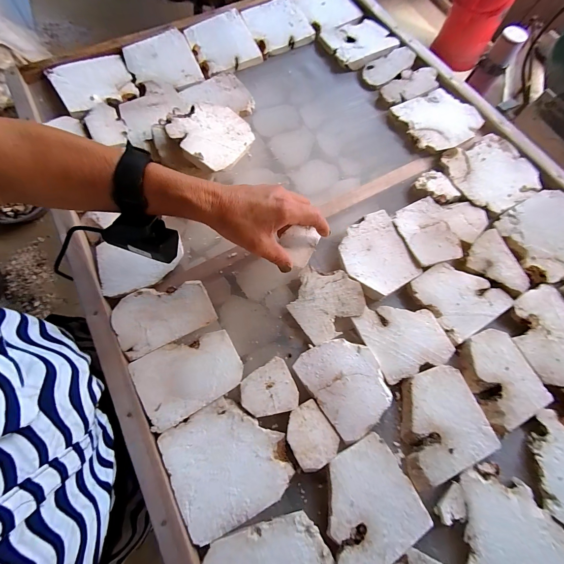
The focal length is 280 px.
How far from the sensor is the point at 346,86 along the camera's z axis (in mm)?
511

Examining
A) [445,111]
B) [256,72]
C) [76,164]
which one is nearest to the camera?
[76,164]

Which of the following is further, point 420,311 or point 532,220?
point 532,220

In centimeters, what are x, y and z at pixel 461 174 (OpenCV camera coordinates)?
(26.6, -15.8, 41.1)

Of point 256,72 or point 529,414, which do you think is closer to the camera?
point 529,414

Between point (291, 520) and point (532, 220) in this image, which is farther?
point (532, 220)

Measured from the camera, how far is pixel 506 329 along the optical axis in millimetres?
349

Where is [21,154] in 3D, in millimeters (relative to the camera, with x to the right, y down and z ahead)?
(-207, -102, 222)

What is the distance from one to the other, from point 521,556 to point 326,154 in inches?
22.09

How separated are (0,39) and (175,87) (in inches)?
49.09

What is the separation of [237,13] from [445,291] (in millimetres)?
629

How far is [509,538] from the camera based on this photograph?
10.53 inches

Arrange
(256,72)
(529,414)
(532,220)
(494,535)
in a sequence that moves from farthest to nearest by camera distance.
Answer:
(256,72), (532,220), (529,414), (494,535)

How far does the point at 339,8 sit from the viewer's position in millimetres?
545

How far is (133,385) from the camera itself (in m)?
0.30

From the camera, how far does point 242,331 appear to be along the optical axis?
384 mm

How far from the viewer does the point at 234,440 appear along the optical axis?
295 millimetres

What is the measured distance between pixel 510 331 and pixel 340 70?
0.51 metres

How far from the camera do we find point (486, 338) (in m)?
0.34

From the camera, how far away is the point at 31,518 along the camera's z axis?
0.17m

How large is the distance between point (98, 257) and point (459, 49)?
1.22m

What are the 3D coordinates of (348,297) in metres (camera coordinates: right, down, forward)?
(0.084, 0.020, 0.354)

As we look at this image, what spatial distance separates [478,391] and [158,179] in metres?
0.42
